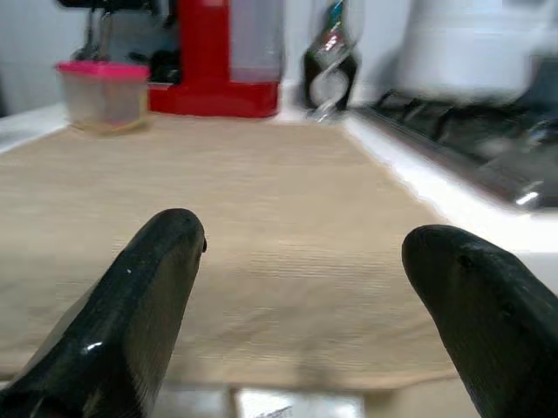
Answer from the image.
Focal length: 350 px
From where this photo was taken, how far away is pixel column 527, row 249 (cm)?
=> 20.4 centimetres
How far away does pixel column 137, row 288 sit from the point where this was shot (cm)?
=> 6.2 centimetres
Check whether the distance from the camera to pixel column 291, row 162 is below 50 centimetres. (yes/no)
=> yes
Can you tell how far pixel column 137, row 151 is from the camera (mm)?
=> 314 millimetres
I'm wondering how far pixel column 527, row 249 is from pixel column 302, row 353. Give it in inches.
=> 5.7 inches
